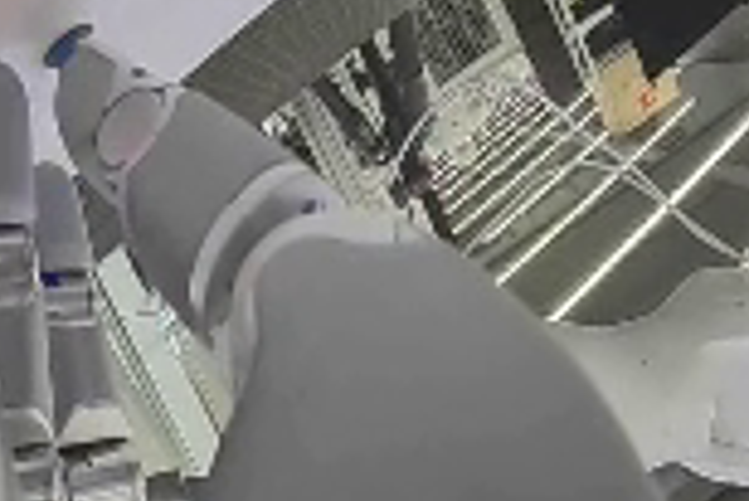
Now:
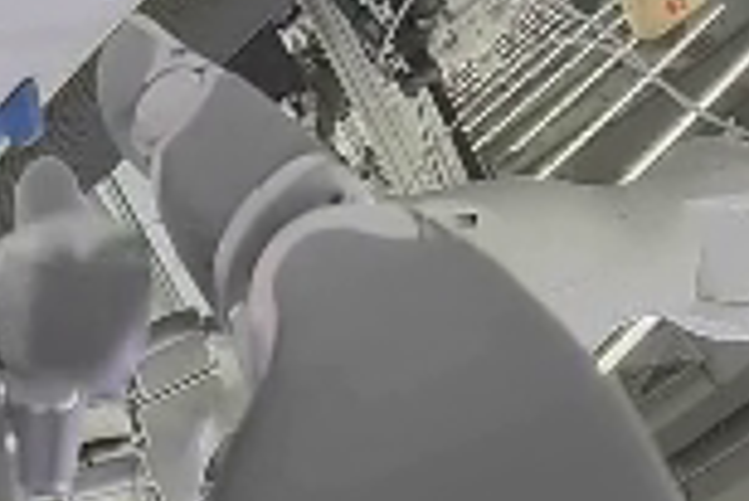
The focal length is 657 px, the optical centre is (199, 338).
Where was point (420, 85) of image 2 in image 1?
[412, 191]
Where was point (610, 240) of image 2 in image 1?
[626, 386]
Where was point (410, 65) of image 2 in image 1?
[404, 174]
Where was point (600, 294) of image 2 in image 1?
hidden
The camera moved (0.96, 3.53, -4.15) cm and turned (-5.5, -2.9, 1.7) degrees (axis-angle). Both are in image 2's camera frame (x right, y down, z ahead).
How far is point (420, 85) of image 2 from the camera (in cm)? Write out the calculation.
In image 1: (412, 191)
Lens distortion: too large to triangulate
Estimated depth: about 72.9 cm
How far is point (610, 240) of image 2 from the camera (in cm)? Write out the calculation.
In image 1: (626, 386)
Lens distortion: too large to triangulate
Estimated depth: about 37.2 cm
